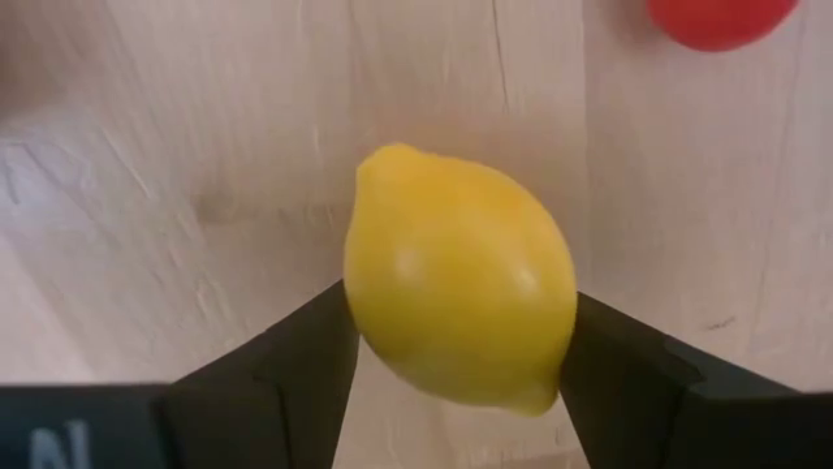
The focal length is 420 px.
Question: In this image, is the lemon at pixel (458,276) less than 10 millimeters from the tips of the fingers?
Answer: no

